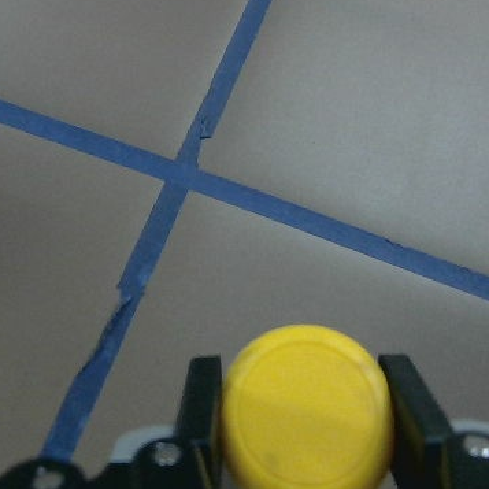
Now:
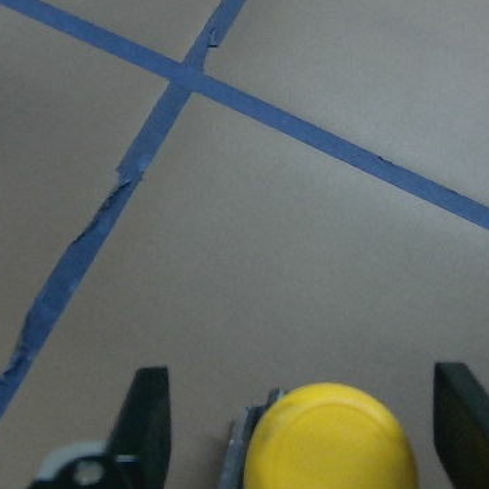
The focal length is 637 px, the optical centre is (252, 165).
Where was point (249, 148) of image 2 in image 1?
[252, 246]
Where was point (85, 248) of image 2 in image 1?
[91, 378]
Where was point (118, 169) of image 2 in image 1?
[119, 286]
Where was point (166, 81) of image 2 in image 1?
[160, 182]
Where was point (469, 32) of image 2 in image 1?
[468, 89]
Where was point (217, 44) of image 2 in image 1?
[209, 135]
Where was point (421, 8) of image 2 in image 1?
[417, 70]
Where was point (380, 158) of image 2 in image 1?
[387, 241]
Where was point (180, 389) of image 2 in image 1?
out of view
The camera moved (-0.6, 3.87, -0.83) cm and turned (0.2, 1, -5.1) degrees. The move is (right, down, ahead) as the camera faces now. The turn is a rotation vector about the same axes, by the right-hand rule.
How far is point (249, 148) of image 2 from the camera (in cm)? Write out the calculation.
Same point in image 1: (252, 246)
Lens distortion: small
Without the rotation = (252, 246) rotated by (-0.2, -1, 5.1) degrees = (234, 247)
Disparity in y = 247 − 148 = 99 px
Pixels from centre = 247 − 165 = 82 px
Depth = (focal length × move down − pixels from centre × move ahead) / disparity = (637 × 3.87 − 82 × (-0.83)) / 99 = (2465.19 − (-68.06)) / 99 = 2533.25 / 99 = 25.6 cm
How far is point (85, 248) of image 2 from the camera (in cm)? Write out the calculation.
Same point in image 1: (91, 378)
Lens distortion: small
Without the rotation = (91, 378) rotated by (-0.2, -1, 5.1) degrees = (60, 366)
Disparity in y = 366 − 248 = 118 px
Pixels from centre = 366 − 165 = 201 px
Depth = (focal length × move down − pixels from centre × move ahead) / disparity = (637 × 3.87 − 201 × (-0.83)) / 118 = (2465.19 − (-166.83)) / 118 = 2632.02 / 118 = 22.3 cm
